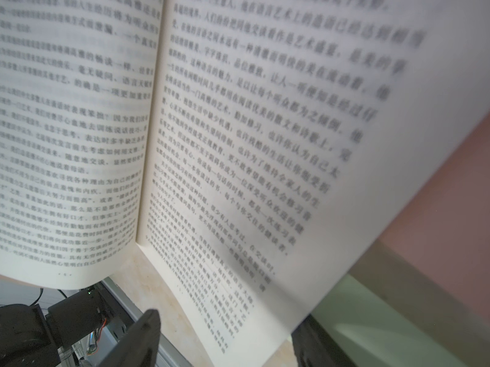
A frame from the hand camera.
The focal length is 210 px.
what correction lines the end effector up with the pink sticky note at (458, 222)? horizontal and vertical
Measure in centimeters. Answer in a sentence.
Answer: Move 6.9 centimetres right and 5.3 centimetres up to align with the pink sticky note at (458, 222).
Say whether the green sticky note at (378, 317) is left of the gripper.
Answer: No.
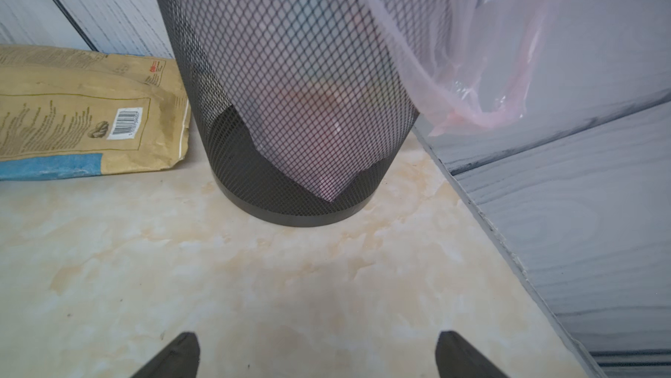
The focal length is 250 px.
what correction lines the end effector up with the tan paper bag at (60, 110)? horizontal and vertical
Measure in centimeters. Answer in a sentence.
Answer: Move 23.4 centimetres left and 4.5 centimetres up to align with the tan paper bag at (60, 110).
